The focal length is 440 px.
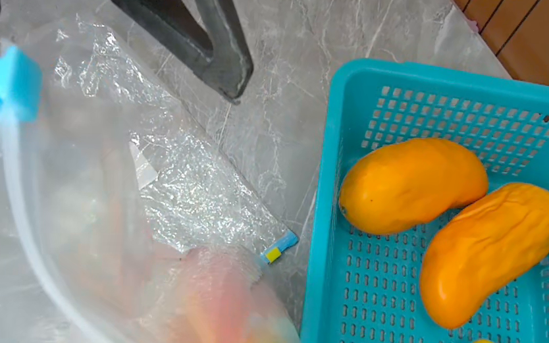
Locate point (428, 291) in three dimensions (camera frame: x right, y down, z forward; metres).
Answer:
(0.134, 0.099, 0.391)

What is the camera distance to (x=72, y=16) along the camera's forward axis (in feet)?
1.729

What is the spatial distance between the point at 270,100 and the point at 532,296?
1.053ft

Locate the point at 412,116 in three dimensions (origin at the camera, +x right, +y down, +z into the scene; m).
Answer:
(0.130, -0.047, 0.433)

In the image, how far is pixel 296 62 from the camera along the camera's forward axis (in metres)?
0.528

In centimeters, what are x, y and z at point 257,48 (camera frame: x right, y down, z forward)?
(-2.2, -13.4, 53.2)

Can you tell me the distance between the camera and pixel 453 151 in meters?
0.420

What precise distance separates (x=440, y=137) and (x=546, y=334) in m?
0.193

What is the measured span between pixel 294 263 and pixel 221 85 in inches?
12.14

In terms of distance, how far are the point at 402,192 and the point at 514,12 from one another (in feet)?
0.964

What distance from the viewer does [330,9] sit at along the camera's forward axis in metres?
0.565

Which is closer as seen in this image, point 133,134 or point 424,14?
point 133,134

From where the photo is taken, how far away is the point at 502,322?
0.419 metres

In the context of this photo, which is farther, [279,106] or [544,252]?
[279,106]

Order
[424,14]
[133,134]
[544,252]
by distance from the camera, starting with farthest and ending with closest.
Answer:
[424,14] > [133,134] > [544,252]

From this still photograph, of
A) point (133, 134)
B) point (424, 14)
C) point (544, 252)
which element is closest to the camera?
point (544, 252)

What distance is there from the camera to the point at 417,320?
41.2cm

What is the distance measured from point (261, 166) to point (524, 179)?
0.271m

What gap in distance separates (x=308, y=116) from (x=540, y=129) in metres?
0.223

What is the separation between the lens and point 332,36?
0.548 meters

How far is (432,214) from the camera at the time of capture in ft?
1.345

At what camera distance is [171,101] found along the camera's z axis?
492 millimetres

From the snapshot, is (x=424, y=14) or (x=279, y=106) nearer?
(x=279, y=106)
